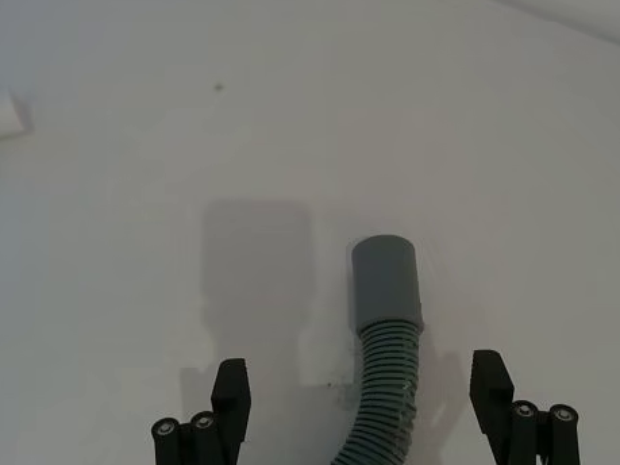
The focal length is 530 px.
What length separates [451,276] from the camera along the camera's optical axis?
9.48 inches

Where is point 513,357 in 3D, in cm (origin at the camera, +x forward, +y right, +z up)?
(22.2, 8.8, -5.4)

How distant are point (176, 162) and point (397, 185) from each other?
0.109m

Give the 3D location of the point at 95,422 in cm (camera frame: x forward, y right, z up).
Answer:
(19.9, -8.0, -7.1)

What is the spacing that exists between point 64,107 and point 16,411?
154 millimetres

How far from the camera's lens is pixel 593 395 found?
8.44 inches

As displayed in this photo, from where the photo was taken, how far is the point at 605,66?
12.72 inches

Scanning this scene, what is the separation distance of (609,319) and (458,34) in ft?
0.627

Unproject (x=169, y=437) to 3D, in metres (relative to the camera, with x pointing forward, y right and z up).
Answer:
(0.141, -0.038, -0.055)

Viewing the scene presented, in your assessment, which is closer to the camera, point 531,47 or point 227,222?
point 227,222

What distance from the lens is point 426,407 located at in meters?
0.206

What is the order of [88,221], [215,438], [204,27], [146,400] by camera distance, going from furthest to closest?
[204,27]
[88,221]
[146,400]
[215,438]

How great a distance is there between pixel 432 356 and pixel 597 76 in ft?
0.709

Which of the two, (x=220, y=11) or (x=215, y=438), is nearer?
(x=215, y=438)

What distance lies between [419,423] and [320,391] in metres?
0.041

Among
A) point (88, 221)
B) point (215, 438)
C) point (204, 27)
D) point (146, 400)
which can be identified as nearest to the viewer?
point (215, 438)

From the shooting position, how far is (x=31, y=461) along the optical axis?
190 millimetres

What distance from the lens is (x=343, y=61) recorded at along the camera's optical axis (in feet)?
1.005

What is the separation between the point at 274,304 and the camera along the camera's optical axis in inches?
8.92

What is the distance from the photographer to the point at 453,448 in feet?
0.657

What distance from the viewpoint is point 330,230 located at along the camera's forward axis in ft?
0.820

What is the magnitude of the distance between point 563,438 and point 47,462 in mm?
172

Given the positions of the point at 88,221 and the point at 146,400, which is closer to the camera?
the point at 146,400
